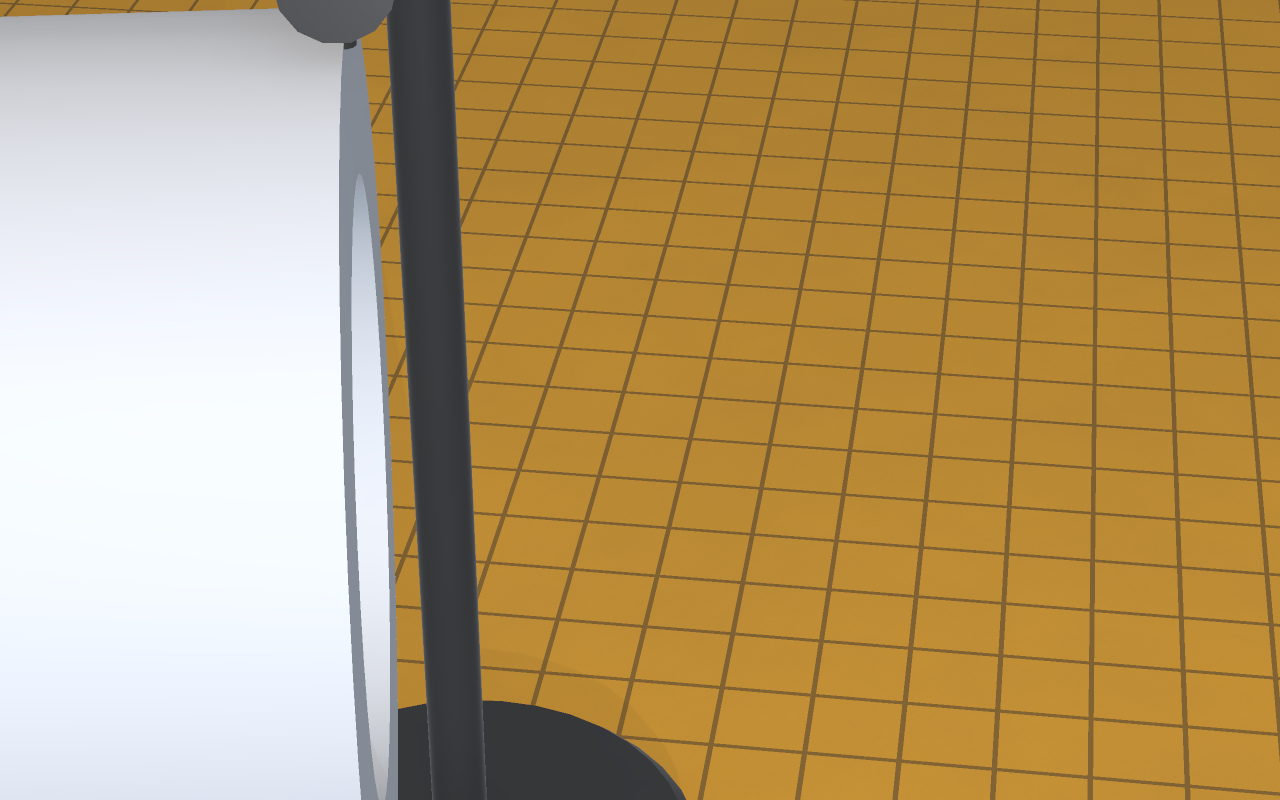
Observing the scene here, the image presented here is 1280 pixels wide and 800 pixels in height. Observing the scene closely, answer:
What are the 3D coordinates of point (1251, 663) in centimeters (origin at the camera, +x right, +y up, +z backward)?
(14.7, -6.3, -66.3)

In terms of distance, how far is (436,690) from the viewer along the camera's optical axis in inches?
22.13

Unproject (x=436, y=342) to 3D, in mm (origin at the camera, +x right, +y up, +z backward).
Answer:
(-38, 11, -518)

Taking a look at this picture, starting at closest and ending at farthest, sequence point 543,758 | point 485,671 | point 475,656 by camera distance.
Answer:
1. point 475,656
2. point 543,758
3. point 485,671

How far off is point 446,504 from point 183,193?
25.7 centimetres

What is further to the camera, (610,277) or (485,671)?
(610,277)

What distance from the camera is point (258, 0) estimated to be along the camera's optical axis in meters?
1.008

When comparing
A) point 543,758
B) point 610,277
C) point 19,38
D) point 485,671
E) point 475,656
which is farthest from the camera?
point 610,277

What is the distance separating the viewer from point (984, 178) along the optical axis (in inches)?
34.74

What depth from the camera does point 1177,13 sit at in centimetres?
99.3

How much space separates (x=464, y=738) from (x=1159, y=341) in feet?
1.001

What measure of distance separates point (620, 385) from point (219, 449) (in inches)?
19.75

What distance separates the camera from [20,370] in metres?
0.275

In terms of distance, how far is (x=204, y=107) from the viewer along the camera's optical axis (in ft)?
0.960

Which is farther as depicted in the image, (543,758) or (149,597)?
(543,758)

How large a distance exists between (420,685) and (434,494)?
0.132 meters

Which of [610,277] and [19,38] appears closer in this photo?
[19,38]

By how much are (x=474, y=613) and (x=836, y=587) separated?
159 millimetres

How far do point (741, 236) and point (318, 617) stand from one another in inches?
22.92

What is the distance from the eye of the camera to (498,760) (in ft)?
2.006

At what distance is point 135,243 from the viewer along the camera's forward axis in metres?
0.281

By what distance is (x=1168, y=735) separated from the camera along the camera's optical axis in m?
0.640

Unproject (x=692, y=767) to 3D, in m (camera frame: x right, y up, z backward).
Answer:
(0.012, -0.084, -0.631)
